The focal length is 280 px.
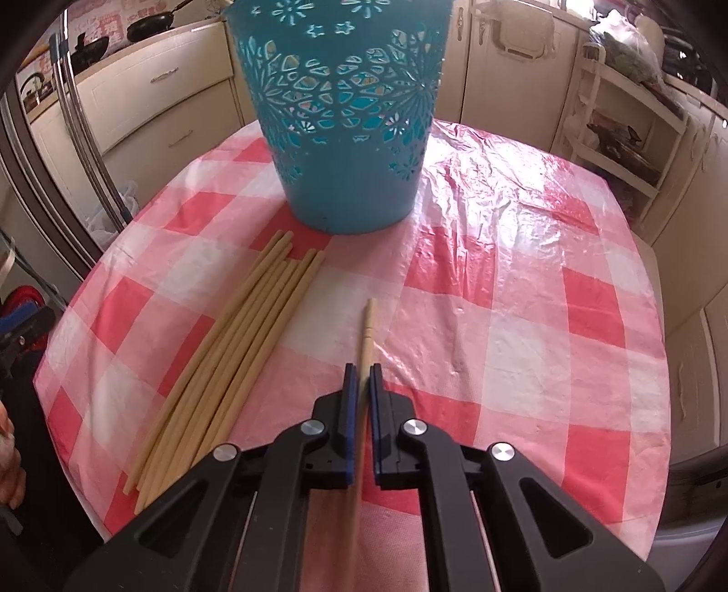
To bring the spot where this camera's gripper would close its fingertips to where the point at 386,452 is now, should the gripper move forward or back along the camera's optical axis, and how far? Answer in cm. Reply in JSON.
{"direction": "back", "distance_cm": 6.0}

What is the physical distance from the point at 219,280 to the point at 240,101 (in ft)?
4.865

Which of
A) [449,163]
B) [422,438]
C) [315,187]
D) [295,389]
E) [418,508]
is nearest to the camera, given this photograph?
[422,438]

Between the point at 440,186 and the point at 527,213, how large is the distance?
0.256ft

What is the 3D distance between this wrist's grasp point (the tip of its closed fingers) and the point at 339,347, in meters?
0.023

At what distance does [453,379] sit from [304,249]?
12.1cm

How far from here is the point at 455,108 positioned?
822mm

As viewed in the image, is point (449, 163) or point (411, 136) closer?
point (411, 136)

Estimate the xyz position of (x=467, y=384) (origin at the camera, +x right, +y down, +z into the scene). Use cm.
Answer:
(5.0, 3.8, 12.6)

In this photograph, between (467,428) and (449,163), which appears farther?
(449,163)

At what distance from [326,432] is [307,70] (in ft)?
0.457

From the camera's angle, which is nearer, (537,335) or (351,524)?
(351,524)

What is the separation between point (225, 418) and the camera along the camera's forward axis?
0.115 meters

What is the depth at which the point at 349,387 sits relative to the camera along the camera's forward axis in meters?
0.099

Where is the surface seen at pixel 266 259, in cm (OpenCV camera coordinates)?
(-6.1, -2.8, 16.7)

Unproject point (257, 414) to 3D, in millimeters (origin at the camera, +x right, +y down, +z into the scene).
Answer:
(-51, 52, 120)

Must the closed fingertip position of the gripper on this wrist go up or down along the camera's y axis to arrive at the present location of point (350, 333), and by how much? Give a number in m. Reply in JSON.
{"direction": "up", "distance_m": 0.022}

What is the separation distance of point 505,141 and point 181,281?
1.230ft

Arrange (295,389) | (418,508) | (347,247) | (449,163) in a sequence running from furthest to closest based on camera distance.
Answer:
(449,163), (347,247), (295,389), (418,508)

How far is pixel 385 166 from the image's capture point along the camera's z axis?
14.3cm

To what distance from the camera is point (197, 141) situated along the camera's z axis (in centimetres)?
99.6

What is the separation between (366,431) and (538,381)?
0.093 m

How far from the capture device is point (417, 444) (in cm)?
6.9

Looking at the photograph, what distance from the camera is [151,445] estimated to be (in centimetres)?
10.4

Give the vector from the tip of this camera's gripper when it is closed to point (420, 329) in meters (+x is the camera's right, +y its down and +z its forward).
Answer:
(0.029, -0.024, 0.016)

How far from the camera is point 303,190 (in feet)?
0.526

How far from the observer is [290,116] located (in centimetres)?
11.3
